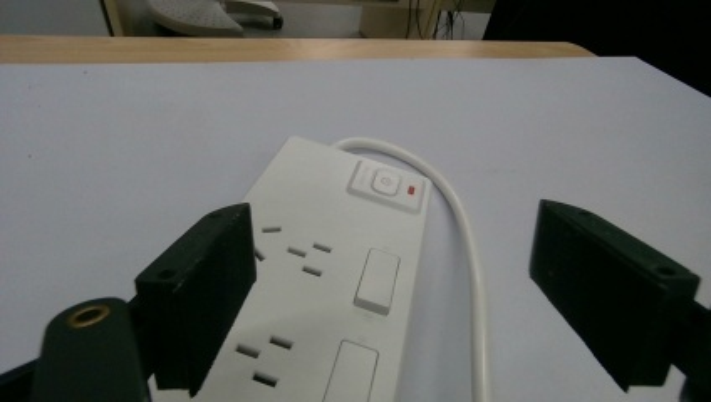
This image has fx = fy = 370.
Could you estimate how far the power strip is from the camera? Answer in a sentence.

It's about 4.9 in away.

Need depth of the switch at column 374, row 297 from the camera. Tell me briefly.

5.6 in.

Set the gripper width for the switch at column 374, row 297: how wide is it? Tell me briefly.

About 0.5 in, judging by the image.

